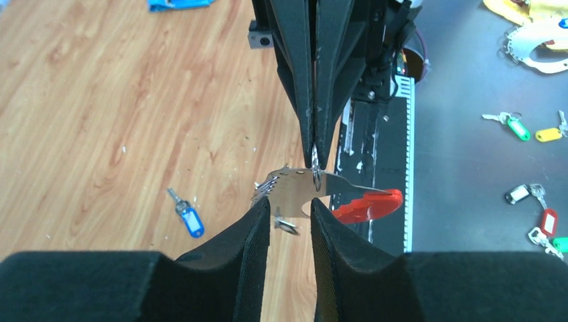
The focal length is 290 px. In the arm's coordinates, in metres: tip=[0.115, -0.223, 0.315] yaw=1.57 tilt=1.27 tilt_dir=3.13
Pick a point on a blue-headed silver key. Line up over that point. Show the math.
Blue-headed silver key: pixel (186, 211)
Spot straight below the gripper: (287, 199)
Offset right in the picture ~ -0.154 m
Offset up in the picture ~ 0.061 m (measured parallel to the ground, though from here the point appears below the landing spot)
Picture right, in the arm's axes = (cos(yaw), sin(yaw)) = (cos(1.57), sin(1.57)) = (0.001, 1.000)
Picture up, in the arm's axes = (-sin(yaw), cos(yaw)) = (-1.000, 0.001)
Move = offset right * picture right + offset up * picture up = -0.154 * (0.001, 1.000) + 0.061 * (-1.000, 0.001) = (-0.061, -0.154) m
New position = tip + move = (0.115, -0.223) + (-0.061, -0.154) = (0.054, -0.377) m
Length of the move = sqrt((-0.061)**2 + (-0.154)**2) = 0.166 m
Lined up before the move (within 0.02 m)? 0.166 >= 0.02, so no
